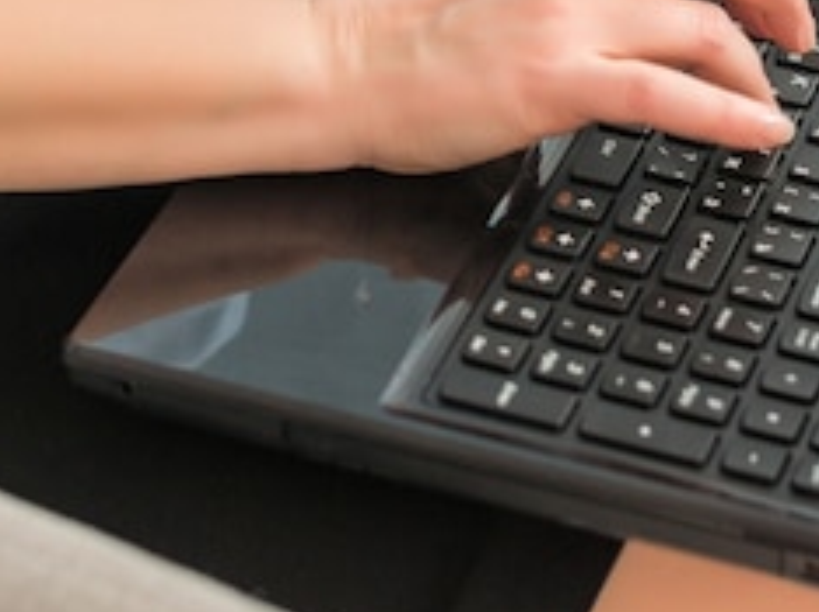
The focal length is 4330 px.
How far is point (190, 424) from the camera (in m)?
1.105
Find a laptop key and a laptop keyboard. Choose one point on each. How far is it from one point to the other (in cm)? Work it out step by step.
Laptop key: pixel (649, 431), depth ≈ 105.2 cm
Laptop keyboard: pixel (813, 222), depth ≈ 111.6 cm
Offset in the image plane ≈ 6.2 cm
Depth offset = 111.6 - 105.2 = 6.4 cm
Total distance = √(offset in the image plane² + depth offset²) = √(6.2² + 6.4²) = 8.9 cm
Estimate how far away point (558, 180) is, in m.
1.130
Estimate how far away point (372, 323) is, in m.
1.087
